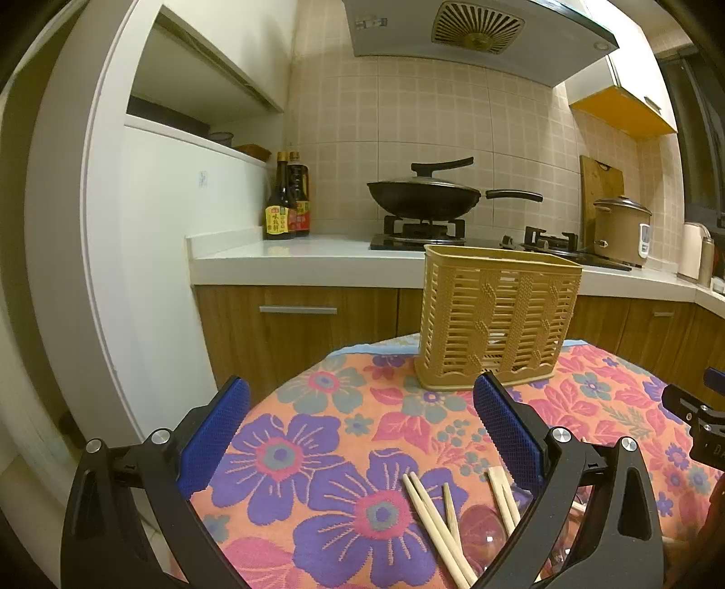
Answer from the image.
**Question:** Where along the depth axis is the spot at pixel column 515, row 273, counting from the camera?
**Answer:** Roughly 9 in from the viewpoint.

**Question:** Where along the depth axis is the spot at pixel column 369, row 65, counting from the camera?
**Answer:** Roughly 32 in from the viewpoint.

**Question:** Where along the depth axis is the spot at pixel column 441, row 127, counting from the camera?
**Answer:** Roughly 35 in from the viewpoint.

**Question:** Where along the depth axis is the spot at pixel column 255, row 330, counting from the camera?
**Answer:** Roughly 20 in from the viewpoint.

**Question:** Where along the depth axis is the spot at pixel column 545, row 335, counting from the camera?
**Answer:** Roughly 11 in from the viewpoint.

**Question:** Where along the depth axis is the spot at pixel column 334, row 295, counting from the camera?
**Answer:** Roughly 19 in from the viewpoint.

